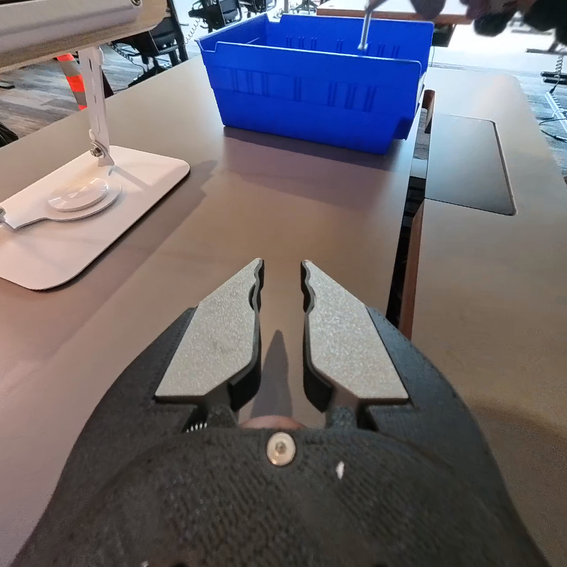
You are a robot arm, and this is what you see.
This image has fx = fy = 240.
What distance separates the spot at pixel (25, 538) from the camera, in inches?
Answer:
~4.8 in.
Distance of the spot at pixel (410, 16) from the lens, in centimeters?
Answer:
~113.2 cm.
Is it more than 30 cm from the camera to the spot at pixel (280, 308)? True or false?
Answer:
False.
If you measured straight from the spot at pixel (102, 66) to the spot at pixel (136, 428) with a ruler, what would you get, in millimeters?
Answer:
~4432 mm.
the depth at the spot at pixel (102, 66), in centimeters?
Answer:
~287.5 cm.
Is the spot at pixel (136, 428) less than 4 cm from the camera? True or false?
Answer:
False.
